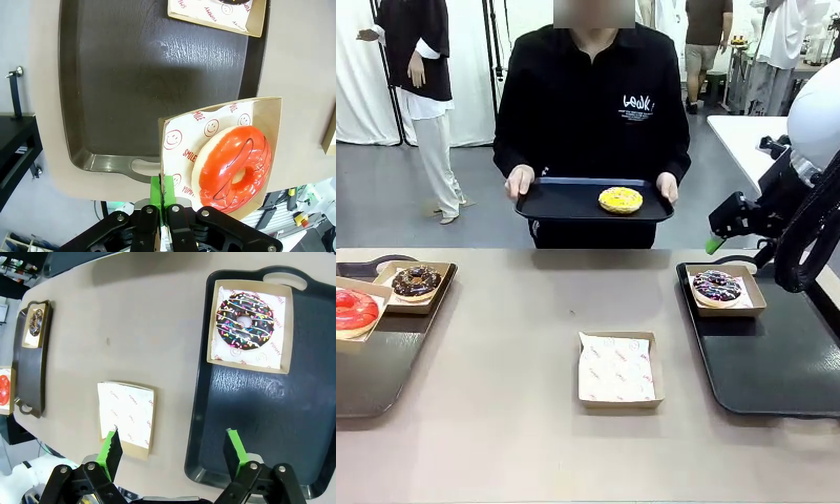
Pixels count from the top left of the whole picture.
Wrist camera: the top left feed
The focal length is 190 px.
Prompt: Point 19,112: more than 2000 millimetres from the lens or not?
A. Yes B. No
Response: B.

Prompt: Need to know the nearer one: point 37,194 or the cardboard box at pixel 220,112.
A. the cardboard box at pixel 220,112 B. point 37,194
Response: A.

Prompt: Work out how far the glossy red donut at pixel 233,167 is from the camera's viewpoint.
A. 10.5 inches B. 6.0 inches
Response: B.

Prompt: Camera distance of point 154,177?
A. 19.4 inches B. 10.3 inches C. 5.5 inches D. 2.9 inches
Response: C.

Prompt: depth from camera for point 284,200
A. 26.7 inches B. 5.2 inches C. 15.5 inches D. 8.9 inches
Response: A.

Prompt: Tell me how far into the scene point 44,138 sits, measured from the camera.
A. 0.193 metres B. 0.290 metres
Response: B.

